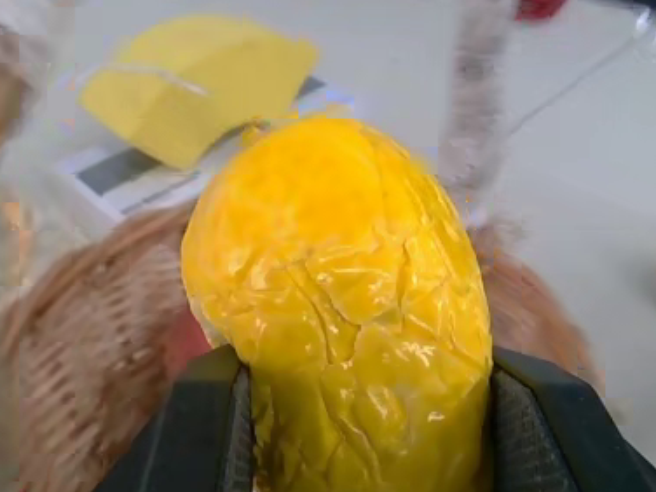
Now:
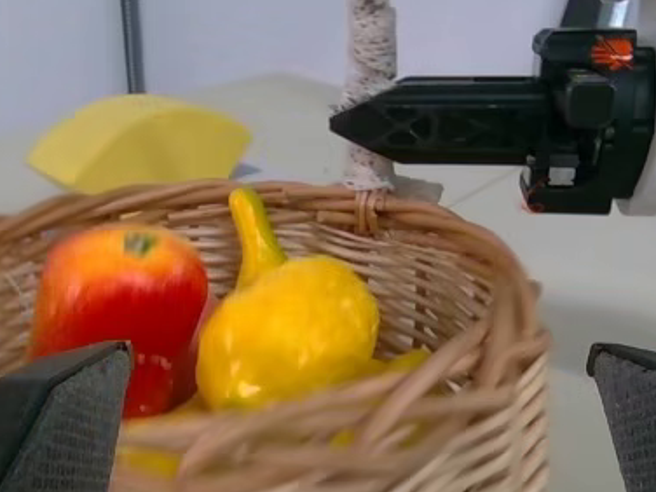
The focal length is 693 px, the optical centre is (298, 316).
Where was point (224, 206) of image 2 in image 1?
hidden
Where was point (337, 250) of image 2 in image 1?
hidden
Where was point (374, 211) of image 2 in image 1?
hidden
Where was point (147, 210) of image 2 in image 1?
hidden
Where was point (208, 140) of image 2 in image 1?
[273, 67]
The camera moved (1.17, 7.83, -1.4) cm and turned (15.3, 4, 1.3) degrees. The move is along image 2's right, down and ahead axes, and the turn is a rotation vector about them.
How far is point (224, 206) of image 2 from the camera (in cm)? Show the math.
Match in image 1: hidden, so can't triangulate
Depth: about 28.4 cm
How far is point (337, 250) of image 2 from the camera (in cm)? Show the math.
Match in image 1: hidden, so can't triangulate
Depth: about 27.4 cm
